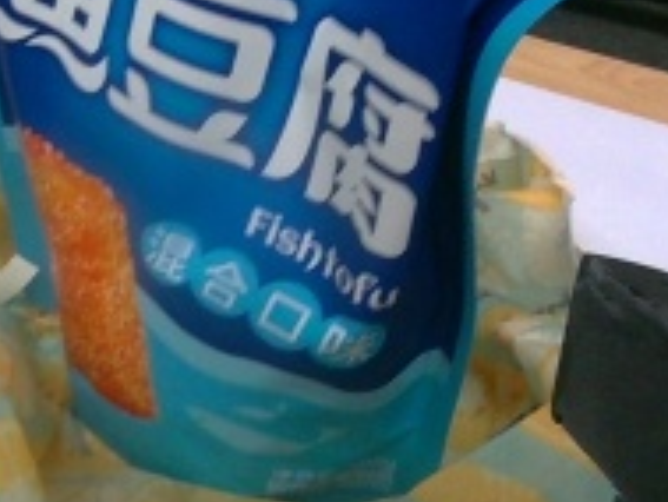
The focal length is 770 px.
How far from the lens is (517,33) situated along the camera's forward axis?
118mm

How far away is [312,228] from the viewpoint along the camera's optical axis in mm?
156

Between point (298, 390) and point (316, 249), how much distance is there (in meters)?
0.04

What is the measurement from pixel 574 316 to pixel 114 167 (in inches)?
4.29

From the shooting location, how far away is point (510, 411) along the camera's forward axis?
0.25 meters

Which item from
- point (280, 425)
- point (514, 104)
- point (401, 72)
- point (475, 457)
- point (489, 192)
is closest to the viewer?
point (401, 72)

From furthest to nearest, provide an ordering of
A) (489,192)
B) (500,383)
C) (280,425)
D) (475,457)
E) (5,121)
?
(489,192) > (500,383) > (5,121) > (280,425) > (475,457)

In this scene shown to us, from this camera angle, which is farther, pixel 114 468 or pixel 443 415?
pixel 114 468

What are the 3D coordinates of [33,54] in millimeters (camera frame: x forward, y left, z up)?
(178, 73, 48)

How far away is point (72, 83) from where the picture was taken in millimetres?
171

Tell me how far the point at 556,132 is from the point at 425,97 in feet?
0.95

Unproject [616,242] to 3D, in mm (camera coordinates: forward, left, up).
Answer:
(344, -114, 4)

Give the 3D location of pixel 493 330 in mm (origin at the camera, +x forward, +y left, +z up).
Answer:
(232, -44, -23)

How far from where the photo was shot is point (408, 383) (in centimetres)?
18.1

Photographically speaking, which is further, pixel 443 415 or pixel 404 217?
pixel 443 415

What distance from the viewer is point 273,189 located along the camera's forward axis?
0.16m

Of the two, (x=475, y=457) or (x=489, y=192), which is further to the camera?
(x=489, y=192)

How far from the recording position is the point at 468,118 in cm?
12.4

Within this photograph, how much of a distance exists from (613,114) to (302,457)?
28.0 centimetres

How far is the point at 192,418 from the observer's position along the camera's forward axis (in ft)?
0.65

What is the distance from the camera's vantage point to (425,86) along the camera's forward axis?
12.3cm

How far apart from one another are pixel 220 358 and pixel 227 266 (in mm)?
25

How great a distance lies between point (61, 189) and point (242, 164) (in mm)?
57
